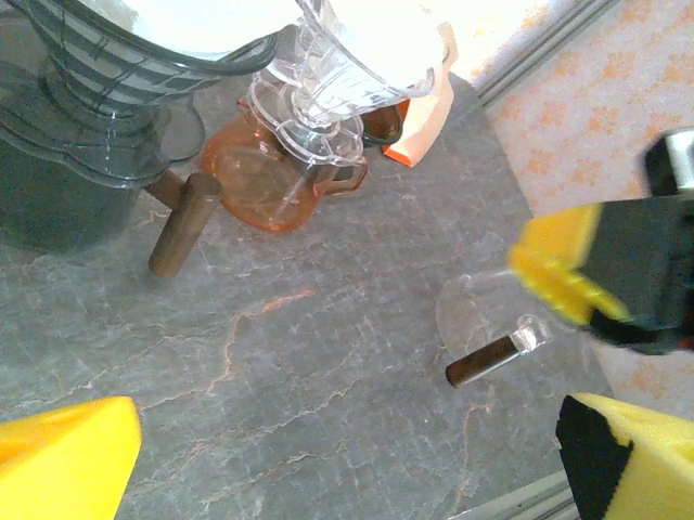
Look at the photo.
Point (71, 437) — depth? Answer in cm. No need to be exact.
7 centimetres
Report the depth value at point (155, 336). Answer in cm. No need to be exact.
26 centimetres
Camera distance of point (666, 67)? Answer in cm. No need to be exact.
68 centimetres
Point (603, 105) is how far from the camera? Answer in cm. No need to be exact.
75 centimetres
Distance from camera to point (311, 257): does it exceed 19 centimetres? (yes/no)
Yes
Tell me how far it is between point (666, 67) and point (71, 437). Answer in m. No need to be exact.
0.90 metres
